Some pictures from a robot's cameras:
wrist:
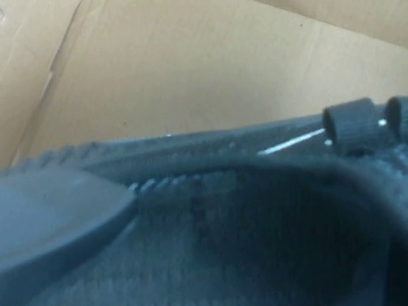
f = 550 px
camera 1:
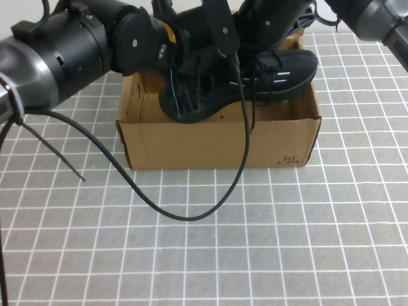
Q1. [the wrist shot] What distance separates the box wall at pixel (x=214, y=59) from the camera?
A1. Looks like 34.3cm.

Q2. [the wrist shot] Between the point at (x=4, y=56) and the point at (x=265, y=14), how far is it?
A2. Looks like 15.5cm.

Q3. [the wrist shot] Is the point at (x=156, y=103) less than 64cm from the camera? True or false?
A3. true

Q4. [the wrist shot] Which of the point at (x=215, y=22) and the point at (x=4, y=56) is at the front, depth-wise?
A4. It looks like the point at (x=4, y=56) is nearer.

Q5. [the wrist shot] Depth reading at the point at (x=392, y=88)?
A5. Close to 32.8cm.

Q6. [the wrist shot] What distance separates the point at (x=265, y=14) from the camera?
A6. 34.5cm.

